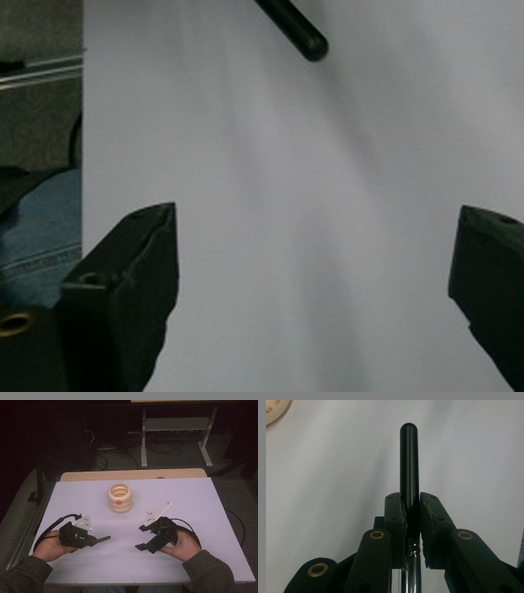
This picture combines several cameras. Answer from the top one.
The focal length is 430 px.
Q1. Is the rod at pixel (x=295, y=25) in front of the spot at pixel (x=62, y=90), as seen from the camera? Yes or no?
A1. Yes.

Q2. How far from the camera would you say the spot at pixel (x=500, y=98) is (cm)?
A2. Estimated at 25 cm.

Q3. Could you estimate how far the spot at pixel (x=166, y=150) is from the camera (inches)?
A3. Roughly 10 in.

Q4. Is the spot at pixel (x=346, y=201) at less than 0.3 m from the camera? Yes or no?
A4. Yes.

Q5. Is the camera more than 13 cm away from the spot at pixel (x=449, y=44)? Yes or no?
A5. Yes.

